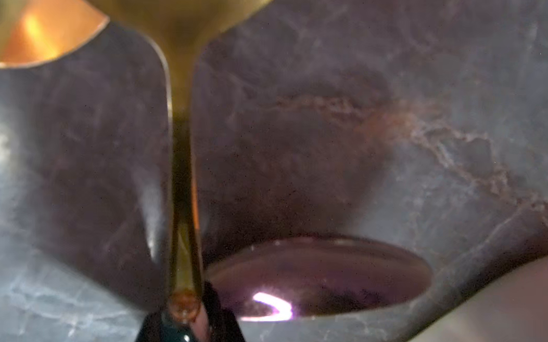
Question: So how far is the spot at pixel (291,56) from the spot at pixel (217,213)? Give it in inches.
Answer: roughly 1.5 inches

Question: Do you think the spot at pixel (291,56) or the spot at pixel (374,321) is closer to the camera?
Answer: the spot at pixel (291,56)

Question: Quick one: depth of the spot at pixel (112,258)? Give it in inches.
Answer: roughly 3.2 inches

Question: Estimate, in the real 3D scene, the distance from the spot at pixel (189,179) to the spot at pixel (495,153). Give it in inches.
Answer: roughly 3.3 inches

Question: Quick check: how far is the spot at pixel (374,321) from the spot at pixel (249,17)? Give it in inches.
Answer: roughly 4.3 inches

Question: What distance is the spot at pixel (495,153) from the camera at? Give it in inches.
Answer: roughly 4.4 inches

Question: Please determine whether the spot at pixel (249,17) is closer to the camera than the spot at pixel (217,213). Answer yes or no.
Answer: yes

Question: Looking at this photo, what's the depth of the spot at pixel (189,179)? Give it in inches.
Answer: roughly 2.9 inches

